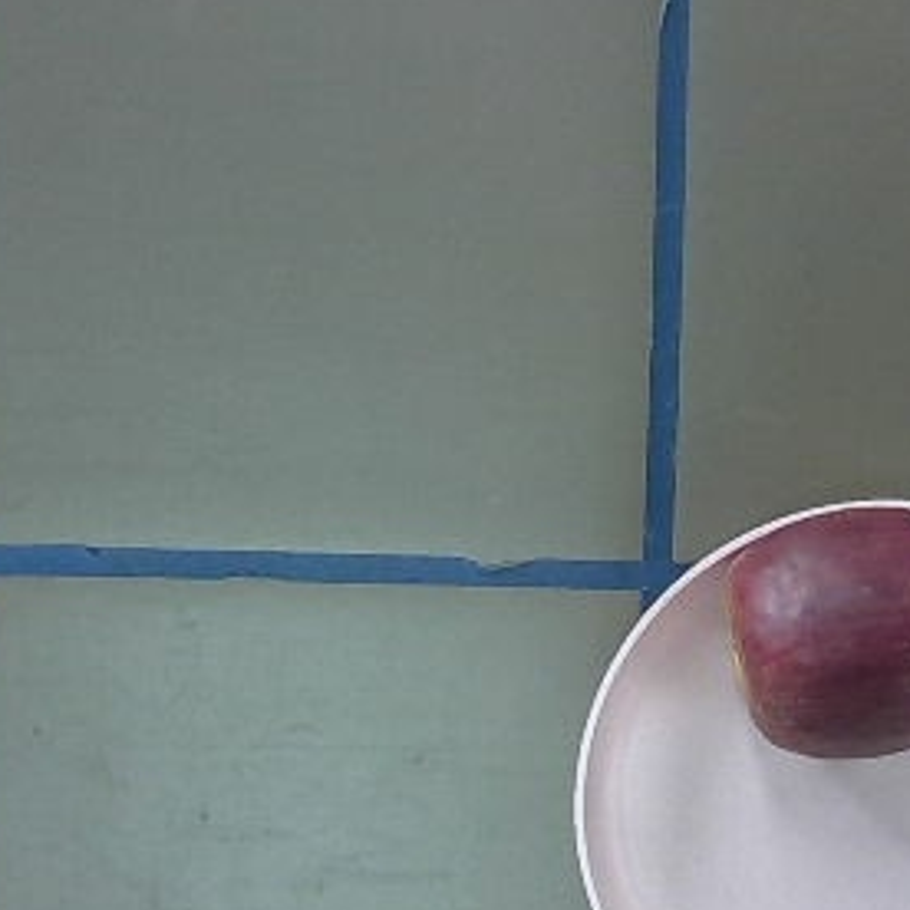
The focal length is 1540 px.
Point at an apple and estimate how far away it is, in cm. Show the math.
Position in the image: (845, 605)
Opposite edges: (830, 512), (878, 754)
Size in pixels = sqrt((878 - 830)^2 + (754 - 512)^2) = 247 px
True size: about 7.4 cm
Depth = focal length * true size / size in pixels = 1540 * 7.4 / 247 = 46.1 cm
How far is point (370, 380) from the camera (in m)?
0.51
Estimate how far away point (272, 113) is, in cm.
50.5
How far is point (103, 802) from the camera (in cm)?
52.6
